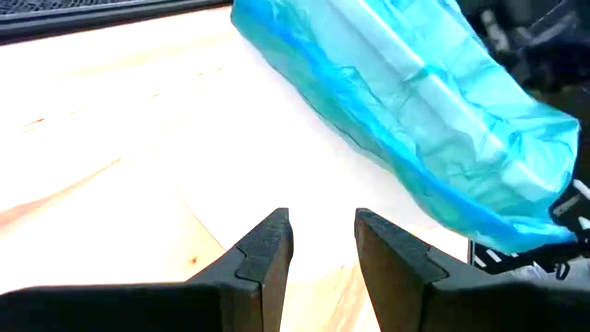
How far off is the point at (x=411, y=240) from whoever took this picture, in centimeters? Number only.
7.7
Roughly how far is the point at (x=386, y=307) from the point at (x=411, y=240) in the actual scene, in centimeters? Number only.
1.9
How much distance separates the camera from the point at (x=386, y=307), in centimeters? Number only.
7.8
